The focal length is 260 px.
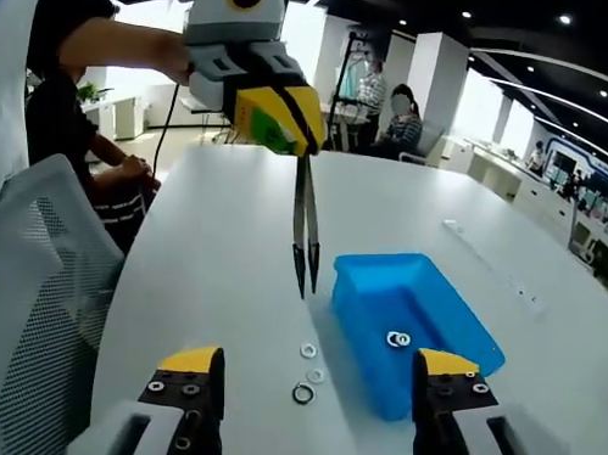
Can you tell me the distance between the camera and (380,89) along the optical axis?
2.151 metres

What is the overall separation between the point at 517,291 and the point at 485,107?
18.149 feet

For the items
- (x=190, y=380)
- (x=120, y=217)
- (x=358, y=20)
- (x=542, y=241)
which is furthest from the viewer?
(x=358, y=20)

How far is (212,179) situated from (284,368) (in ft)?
1.350

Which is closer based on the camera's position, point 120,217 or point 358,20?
point 120,217

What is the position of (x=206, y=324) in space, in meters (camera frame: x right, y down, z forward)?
(-0.094, 0.091, 0.221)

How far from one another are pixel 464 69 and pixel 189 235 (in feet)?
16.169

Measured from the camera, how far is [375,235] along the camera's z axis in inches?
16.14

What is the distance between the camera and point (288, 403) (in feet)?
0.549

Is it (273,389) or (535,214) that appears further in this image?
(535,214)

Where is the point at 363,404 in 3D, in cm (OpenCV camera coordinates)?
(4.7, 14.6, 17.1)

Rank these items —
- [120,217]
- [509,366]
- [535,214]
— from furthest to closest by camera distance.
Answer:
[535,214]
[120,217]
[509,366]

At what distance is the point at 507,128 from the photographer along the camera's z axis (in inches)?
162.27

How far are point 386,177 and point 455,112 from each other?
4.245 metres

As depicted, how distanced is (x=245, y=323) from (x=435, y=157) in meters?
4.350

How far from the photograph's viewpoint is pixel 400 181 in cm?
68.7

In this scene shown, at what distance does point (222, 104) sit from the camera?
5.39 inches

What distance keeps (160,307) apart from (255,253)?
139 mm

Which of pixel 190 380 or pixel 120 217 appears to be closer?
pixel 190 380

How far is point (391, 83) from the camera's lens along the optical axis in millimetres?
3855

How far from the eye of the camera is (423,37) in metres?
3.219

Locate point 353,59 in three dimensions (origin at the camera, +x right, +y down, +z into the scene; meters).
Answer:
(0.370, -1.340, 1.695)

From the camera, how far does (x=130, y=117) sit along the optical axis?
296.9 cm
